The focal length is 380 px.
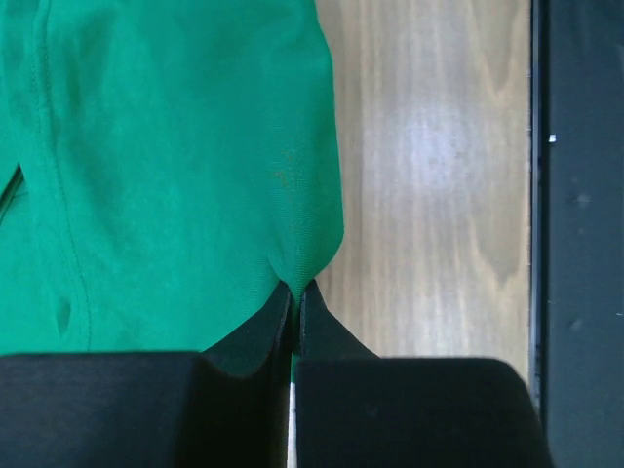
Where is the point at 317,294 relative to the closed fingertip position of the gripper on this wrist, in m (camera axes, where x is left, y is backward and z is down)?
(-0.007, 0.026, -0.001)

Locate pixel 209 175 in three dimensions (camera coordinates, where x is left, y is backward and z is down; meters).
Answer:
(0.056, -0.202, -0.033)

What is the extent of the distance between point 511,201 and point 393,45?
0.111 metres

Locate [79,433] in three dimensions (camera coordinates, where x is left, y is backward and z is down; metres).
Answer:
(0.018, -0.029, 0.015)

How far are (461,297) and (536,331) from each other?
0.045 m

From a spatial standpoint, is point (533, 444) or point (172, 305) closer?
point (533, 444)

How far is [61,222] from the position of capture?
21.3cm

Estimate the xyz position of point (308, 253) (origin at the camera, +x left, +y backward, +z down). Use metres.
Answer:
(0.002, -0.137, 0.005)

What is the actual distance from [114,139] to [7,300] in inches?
4.56

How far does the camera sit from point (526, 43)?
212mm

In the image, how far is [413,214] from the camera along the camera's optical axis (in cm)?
21.5

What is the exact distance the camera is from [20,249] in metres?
0.223

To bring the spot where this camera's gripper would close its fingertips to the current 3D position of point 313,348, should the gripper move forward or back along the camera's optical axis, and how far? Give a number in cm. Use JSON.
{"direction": "back", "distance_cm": 6.8}

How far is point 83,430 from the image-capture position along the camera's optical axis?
1.16 inches

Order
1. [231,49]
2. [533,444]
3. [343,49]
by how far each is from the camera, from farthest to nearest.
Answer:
[343,49] > [231,49] > [533,444]

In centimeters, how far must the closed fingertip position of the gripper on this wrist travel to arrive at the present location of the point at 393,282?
8.4

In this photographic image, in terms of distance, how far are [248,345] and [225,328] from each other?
0.372 feet

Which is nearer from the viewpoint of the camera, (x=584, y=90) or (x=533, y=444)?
(x=533, y=444)

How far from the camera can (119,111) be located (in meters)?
0.215

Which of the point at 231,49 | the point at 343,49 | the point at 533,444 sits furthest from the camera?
the point at 343,49

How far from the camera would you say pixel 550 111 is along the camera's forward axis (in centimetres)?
21.1

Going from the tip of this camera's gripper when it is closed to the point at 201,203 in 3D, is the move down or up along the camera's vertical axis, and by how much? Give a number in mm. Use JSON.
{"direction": "up", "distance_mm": 38}

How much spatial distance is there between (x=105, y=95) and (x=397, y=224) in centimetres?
18.1

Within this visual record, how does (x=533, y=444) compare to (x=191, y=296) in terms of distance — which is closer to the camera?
(x=533, y=444)

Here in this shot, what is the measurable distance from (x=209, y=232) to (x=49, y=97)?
12.0cm

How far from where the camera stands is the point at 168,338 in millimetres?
208

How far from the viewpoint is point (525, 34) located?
212 mm
